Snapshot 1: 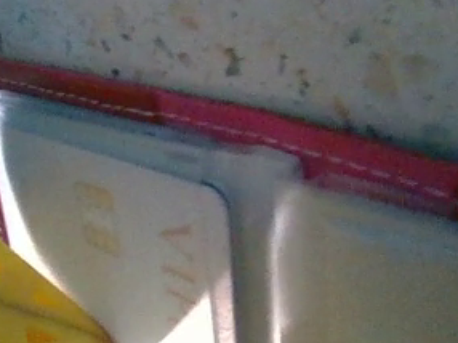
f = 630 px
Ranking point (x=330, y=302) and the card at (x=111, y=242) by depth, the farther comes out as the card at (x=111, y=242).
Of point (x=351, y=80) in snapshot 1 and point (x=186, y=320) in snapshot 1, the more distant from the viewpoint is point (x=186, y=320) in snapshot 1.
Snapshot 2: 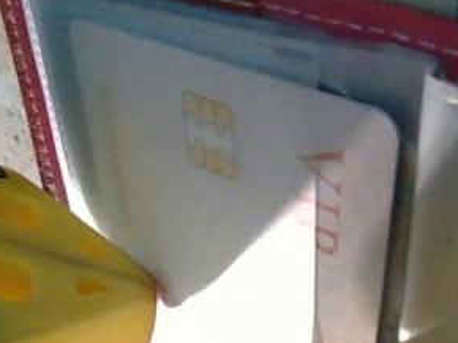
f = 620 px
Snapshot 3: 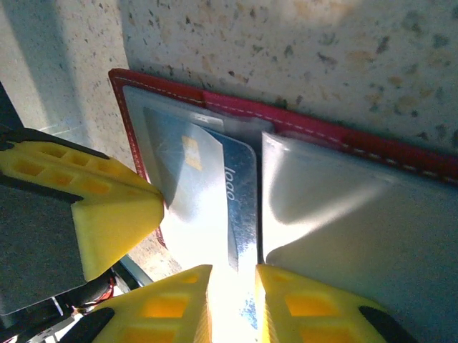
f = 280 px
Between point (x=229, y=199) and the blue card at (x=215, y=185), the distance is 0.007 metres.
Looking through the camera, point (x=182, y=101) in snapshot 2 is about 0.087 metres away.
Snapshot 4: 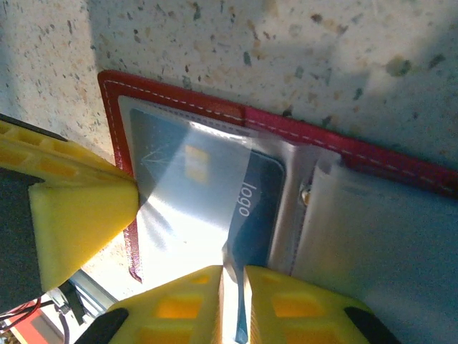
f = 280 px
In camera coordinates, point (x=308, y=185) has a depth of 0.066 metres.
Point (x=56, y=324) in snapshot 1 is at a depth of 0.100 metres.
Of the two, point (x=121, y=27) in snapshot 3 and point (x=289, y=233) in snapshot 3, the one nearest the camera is point (x=289, y=233) in snapshot 3.
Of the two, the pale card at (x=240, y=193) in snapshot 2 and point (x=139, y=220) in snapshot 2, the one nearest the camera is the pale card at (x=240, y=193) in snapshot 2.
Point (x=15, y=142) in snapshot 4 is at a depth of 0.087 metres.
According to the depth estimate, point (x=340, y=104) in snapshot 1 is 0.069 metres from the camera.
